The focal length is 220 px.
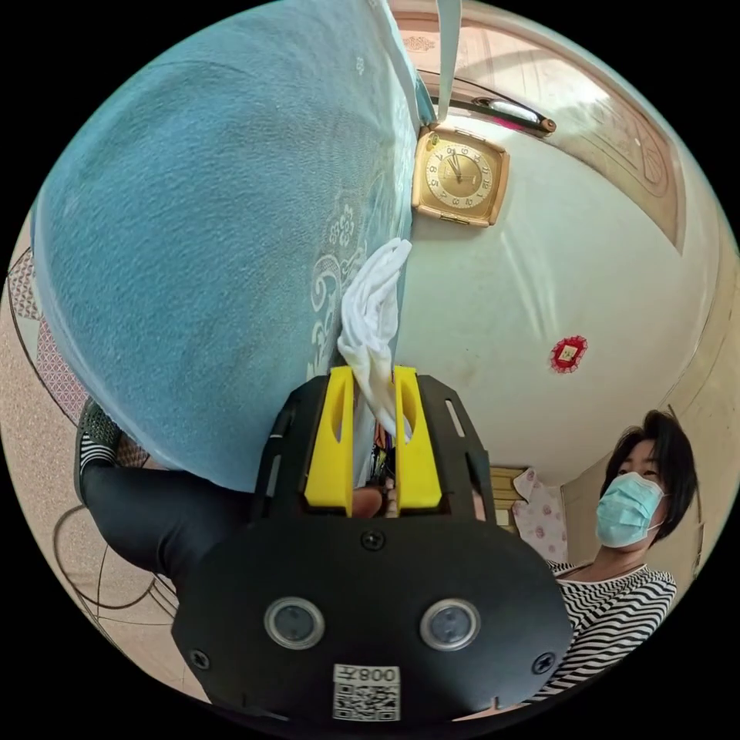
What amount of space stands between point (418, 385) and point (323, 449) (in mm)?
57

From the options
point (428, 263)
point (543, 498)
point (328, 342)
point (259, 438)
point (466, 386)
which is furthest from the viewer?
point (543, 498)

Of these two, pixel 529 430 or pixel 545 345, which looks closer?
pixel 545 345

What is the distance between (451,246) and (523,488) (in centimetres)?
208.8

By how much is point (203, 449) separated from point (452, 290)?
1.001 meters

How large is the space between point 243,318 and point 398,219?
51.7 cm

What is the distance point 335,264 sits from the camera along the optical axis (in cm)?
16.3

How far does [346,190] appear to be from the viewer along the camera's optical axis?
0.134 m

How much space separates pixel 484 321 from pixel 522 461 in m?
1.581

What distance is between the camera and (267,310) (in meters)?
0.088

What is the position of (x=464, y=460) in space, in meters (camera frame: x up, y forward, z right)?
(-0.031, 0.072, 0.034)

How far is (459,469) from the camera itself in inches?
2.70

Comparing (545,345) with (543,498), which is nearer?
(545,345)

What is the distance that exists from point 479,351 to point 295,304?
1127 mm

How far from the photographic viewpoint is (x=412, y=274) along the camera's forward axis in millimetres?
874

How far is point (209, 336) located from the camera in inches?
2.38

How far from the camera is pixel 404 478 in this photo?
0.068 meters

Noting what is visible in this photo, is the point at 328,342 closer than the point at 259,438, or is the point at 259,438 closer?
the point at 259,438

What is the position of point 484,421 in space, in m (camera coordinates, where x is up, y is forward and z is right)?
(-0.330, 1.416, 0.803)

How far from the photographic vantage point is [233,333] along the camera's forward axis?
2.77 inches

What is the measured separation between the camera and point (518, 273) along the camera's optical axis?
0.745 metres

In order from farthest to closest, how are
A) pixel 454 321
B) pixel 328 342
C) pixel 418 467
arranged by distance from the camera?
pixel 454 321, pixel 328 342, pixel 418 467

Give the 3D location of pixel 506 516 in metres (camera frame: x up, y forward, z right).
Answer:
(-1.244, 1.455, 1.180)
